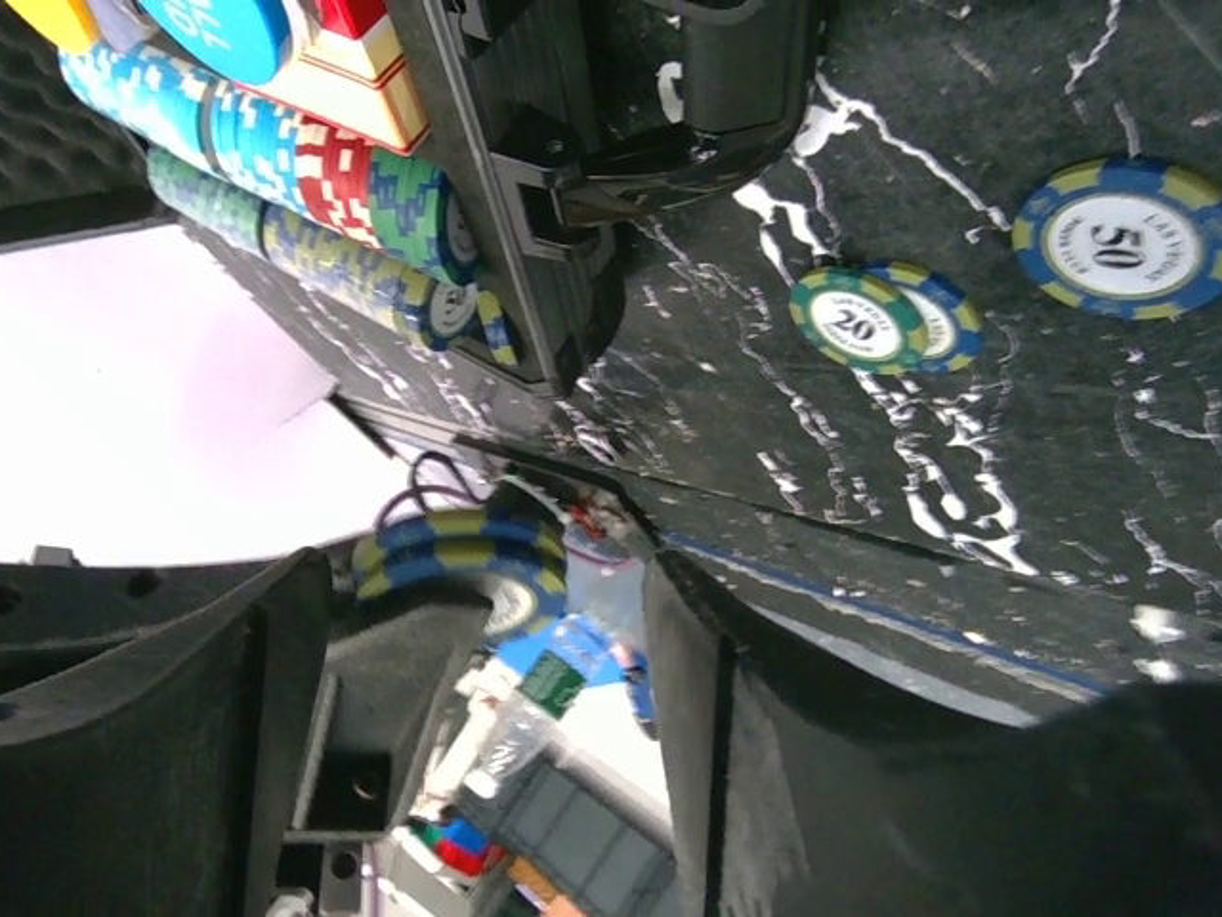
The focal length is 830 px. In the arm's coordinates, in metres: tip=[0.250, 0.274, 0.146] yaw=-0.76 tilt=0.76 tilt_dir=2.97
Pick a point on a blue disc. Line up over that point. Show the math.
Blue disc: at (1129, 239)
Spot straight below the gripper: (483, 564)
Offset right in the image: about 0.062 m
Offset up in the image: about 0.007 m
Image right, in the arm's axes = (cos(yaw), sin(yaw)) = (cos(-0.76), sin(-0.76)) = (0.725, -0.689)
Image up, in the arm's axes = (-sin(yaw), cos(yaw)) = (0.689, 0.725)
Move = offset right * image right + offset up * image up = 0.062 * (0.725, -0.689) + 0.007 * (0.689, 0.725) = (0.050, -0.038) m
New position = tip + move = (0.250, 0.274) + (0.050, -0.038) = (0.300, 0.236) m
Length of the move = sqrt(0.050^2 + (-0.038)^2) = 0.063 m
Lined up before moving (within 0.02 m)? 0.063 >= 0.02, so no
